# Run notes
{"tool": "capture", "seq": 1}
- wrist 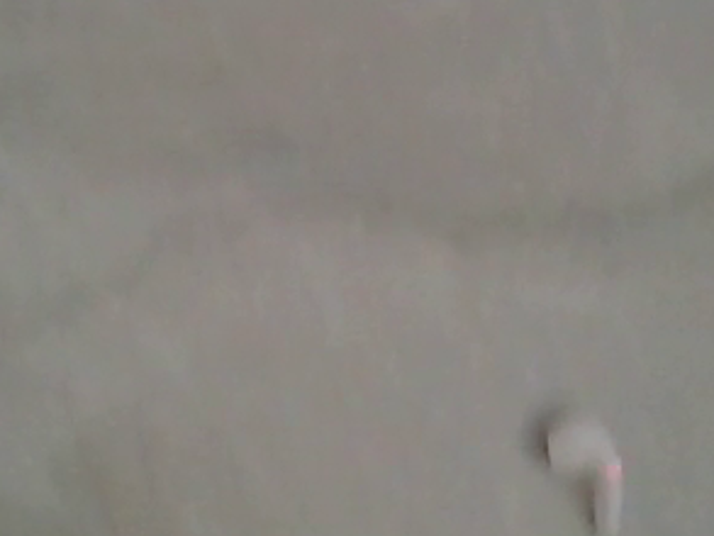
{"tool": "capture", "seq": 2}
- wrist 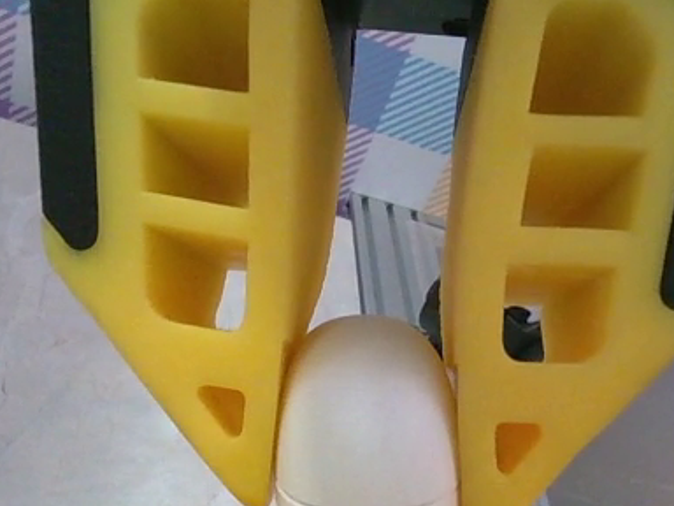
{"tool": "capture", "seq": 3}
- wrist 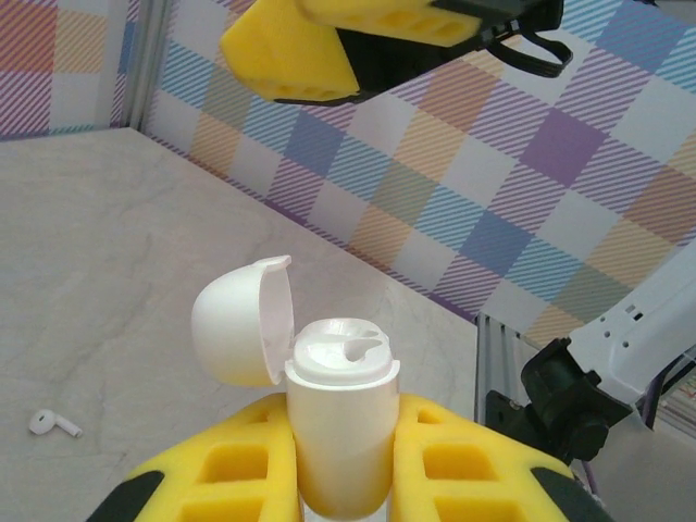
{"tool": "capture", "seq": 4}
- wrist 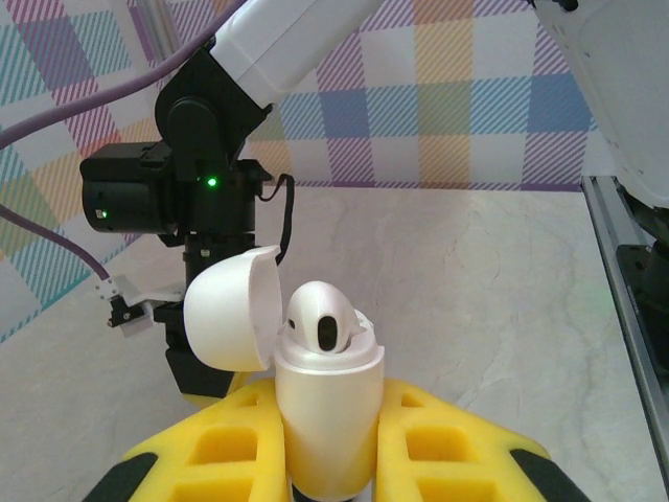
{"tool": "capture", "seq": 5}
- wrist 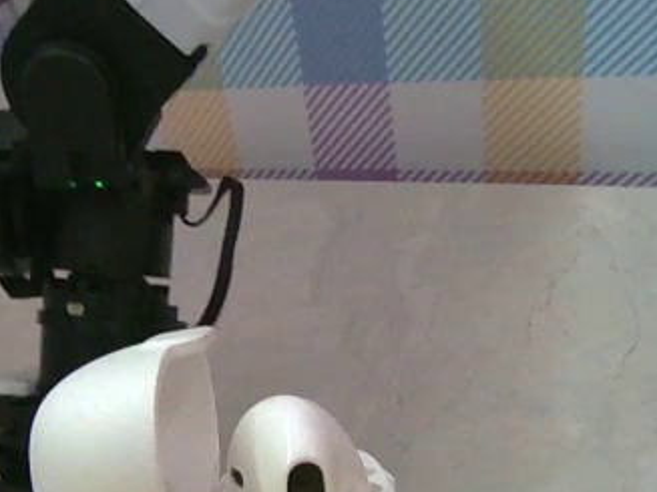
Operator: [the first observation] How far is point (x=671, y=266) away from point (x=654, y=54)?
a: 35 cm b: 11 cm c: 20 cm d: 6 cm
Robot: d: 6 cm
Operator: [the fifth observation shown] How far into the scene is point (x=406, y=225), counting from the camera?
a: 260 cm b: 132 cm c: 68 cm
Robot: c: 68 cm
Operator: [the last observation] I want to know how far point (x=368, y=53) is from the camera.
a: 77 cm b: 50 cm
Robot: a: 77 cm
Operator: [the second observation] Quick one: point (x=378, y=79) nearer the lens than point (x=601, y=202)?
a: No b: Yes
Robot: a: No
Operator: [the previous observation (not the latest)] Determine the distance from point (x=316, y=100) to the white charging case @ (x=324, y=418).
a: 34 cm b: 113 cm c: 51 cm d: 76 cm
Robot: d: 76 cm
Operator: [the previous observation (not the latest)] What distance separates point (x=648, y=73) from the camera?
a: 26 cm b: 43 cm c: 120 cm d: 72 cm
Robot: a: 26 cm
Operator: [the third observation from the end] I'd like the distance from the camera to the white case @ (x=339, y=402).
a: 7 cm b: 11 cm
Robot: a: 7 cm
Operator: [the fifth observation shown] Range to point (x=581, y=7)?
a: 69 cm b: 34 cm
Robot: a: 69 cm
